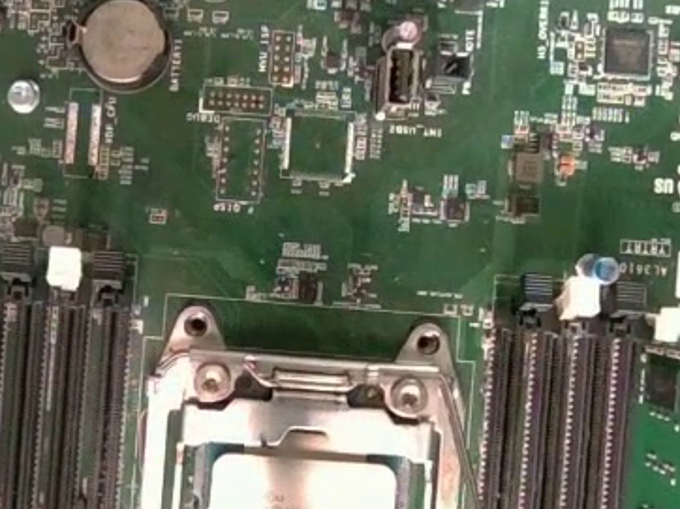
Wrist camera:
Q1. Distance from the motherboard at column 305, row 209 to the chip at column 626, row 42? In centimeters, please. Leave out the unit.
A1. 8.8

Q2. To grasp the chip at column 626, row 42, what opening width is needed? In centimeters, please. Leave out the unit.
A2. 1.1

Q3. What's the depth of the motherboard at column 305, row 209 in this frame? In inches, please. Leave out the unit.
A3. 7.1

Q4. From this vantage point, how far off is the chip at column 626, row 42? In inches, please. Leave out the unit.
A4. 7.1

